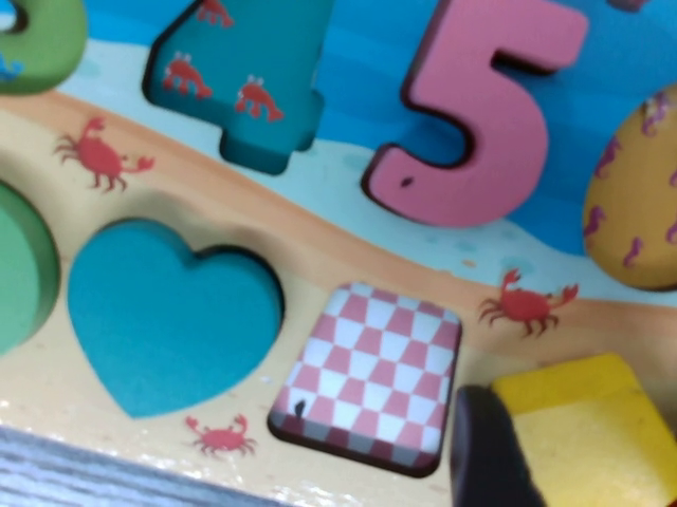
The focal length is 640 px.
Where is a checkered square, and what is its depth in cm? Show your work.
Location: (370, 374)
Endpoints: (348, 457), (395, 295)
Span in the image = sqrt((395 - 348)^2 + (457 - 295)^2) = 169 px
Physical span ≈ 3.3 cm
Distance = focal length * physical span / span in the image = 640 * 3.3 / 169 = 12.5 cm
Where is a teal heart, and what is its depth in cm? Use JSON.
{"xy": [170, 318], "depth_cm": 10.6}
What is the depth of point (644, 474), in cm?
10.6
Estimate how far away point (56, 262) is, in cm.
11.0
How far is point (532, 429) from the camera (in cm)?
11.1
